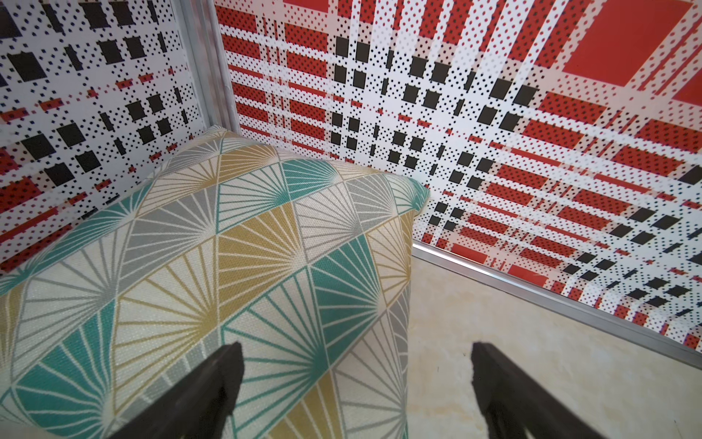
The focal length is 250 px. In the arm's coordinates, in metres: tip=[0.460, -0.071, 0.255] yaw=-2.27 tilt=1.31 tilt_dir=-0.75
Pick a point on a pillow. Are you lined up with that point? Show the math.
Pillow: at (257, 249)
Spot straight below the gripper: (330, 418)
Error right in the picture ≈ -0.072 m
Error up in the picture ≈ 0.101 m
Picture right, in the arm's axes = (cos(yaw), sin(yaw)) = (cos(-2.27), sin(-2.27)) = (-0.644, -0.765)
Picture up, in the arm's axes = (-sin(yaw), cos(yaw)) = (0.765, -0.644)
Move = error right × picture right + error up × picture up = -0.072 × (-0.644, -0.765) + 0.101 × (0.765, -0.644) = (0.124, -0.010) m
New position = tip + move = (0.460, -0.071) + (0.124, -0.010) = (0.584, -0.081) m
Length of the move = √(0.124² + (-0.010)²) = 0.124 m
Lined up (within 0.02 m)? 0.124 ≥ 0.02, so no
